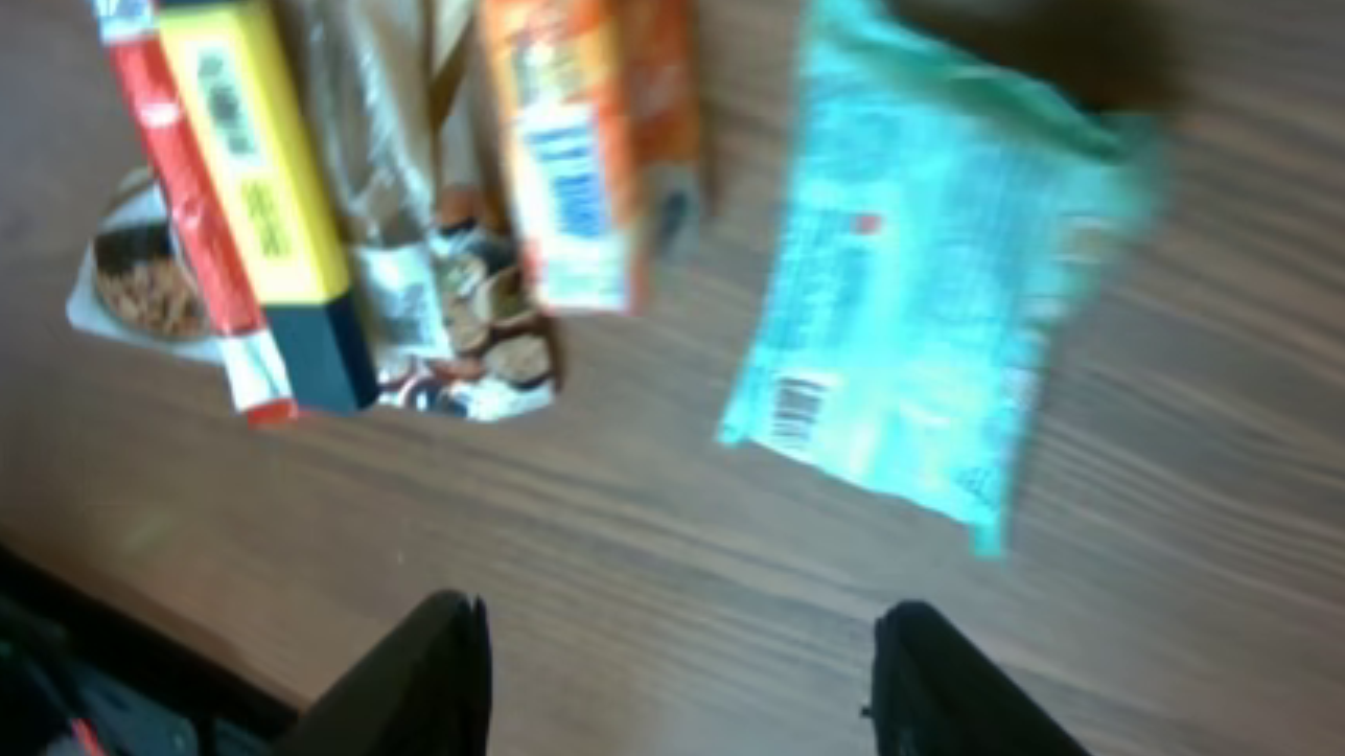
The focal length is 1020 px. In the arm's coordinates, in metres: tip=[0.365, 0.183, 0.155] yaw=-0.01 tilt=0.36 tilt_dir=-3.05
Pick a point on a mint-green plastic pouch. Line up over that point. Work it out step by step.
Mint-green plastic pouch: pixel (973, 189)
Where the gripper would land: (926, 173)
Offset right in the image ~ 0.009 m
Offset up in the image ~ -0.002 m
Image right, in the arm's axes = (cos(yaw), sin(yaw)) = (cos(-0.01), sin(-0.01)) = (1.000, -0.010)
Image up, in the arm's axes = (-sin(yaw), cos(yaw)) = (0.010, 1.000)
Move = offset right * image right + offset up * image up = 0.009 * (1.000, -0.010) + (-0.002) * (0.010, 1.000) = (0.009, -0.002) m
New position = tip + move = (0.365, 0.183) + (0.009, -0.002) = (0.374, 0.181) m
Distance to move = sqrt(0.009**2 + (-0.002)**2) = 0.009 m
Lined up already (within 0.02 m)? 0.009 < 0.02, so yes
